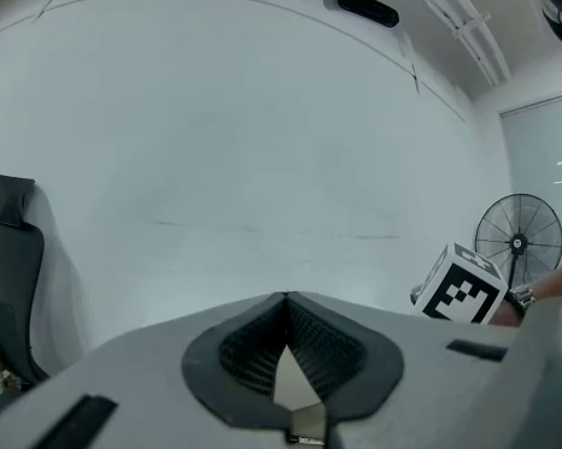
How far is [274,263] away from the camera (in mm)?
636

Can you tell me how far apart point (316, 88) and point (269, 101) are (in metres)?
0.244

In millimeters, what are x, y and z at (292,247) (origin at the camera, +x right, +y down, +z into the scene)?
(41, 83, 653)

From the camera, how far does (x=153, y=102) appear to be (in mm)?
482

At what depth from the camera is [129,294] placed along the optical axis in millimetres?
498

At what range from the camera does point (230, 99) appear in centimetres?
56.2

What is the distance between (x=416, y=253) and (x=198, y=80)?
1.323m

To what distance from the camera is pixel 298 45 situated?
0.625 meters

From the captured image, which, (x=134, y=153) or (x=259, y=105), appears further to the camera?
(x=259, y=105)

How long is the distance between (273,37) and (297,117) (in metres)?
0.453

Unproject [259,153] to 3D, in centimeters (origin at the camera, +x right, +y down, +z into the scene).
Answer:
(-7.5, -25.0, 60.4)

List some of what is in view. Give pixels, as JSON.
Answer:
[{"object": "fan", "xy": [520, 248]}]

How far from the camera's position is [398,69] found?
836mm

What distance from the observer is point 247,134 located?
58.8cm

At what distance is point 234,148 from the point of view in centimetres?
57.8

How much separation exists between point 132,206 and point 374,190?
951 millimetres

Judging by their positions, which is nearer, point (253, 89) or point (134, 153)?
point (134, 153)
